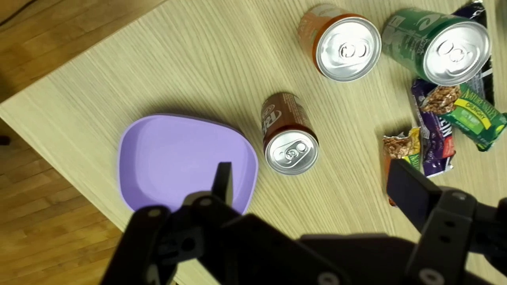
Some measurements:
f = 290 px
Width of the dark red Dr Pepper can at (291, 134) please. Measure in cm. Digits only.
5.3

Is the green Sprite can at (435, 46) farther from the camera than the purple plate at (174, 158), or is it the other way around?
purple plate

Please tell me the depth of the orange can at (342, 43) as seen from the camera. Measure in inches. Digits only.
9.4

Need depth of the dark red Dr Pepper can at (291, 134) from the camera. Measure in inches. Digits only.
10.8

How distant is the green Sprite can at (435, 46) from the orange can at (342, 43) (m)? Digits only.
0.079

